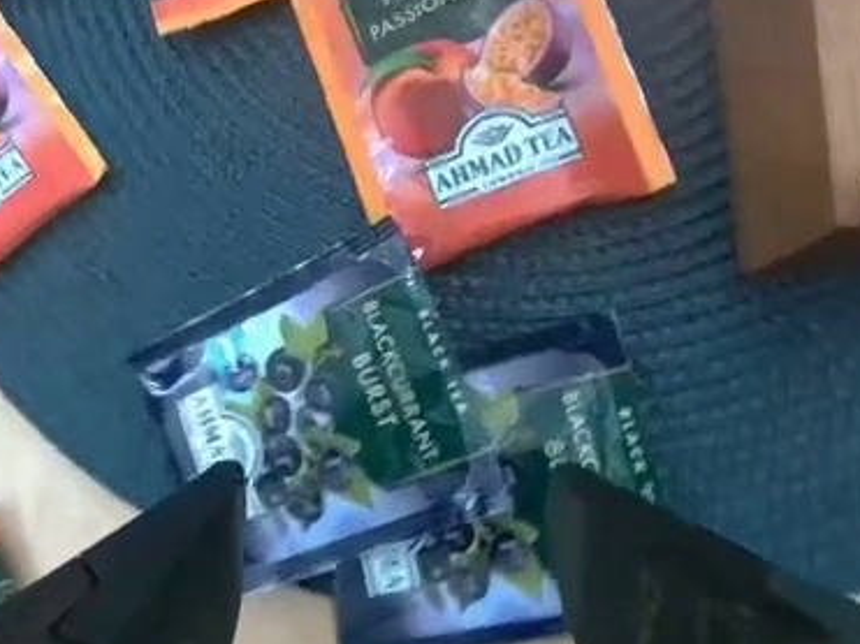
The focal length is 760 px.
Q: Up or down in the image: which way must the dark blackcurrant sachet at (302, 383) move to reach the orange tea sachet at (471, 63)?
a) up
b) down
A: a)
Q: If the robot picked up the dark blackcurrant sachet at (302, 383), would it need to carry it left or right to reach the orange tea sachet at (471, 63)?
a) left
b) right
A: b)
